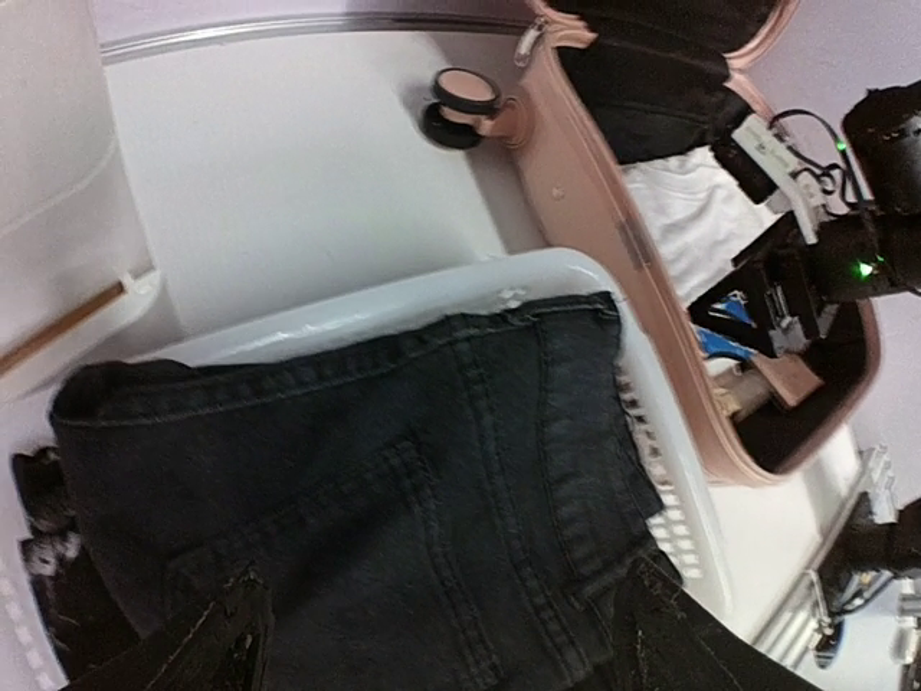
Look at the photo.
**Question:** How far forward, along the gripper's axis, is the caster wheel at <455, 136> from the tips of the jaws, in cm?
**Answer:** 34.6

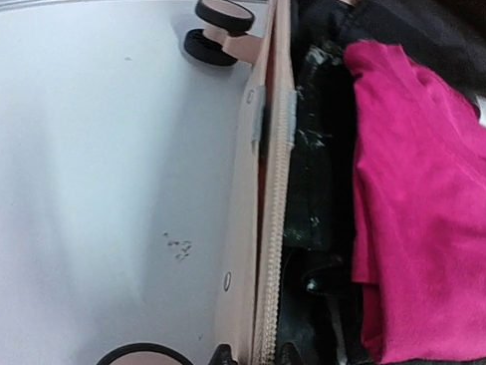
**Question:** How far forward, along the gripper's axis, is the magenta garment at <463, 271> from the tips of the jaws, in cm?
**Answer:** 5.3

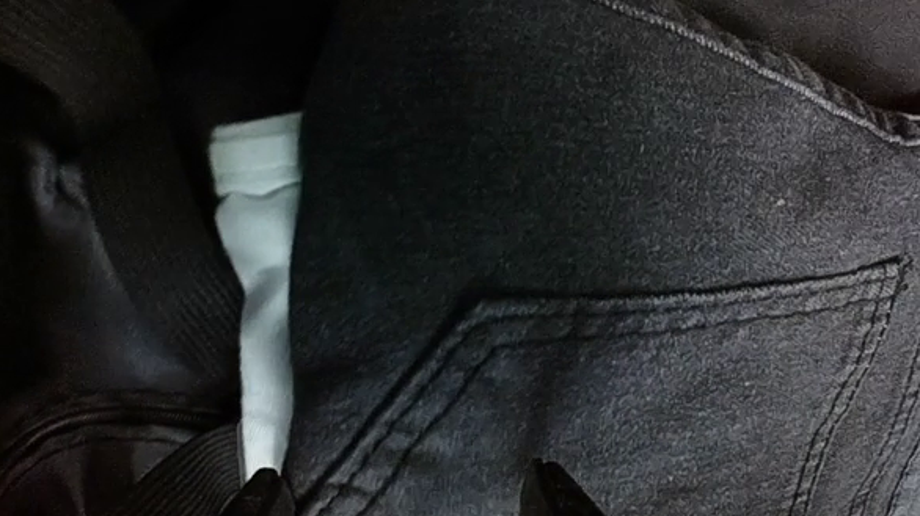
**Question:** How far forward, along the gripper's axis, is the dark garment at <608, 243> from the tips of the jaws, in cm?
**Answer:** 1.2

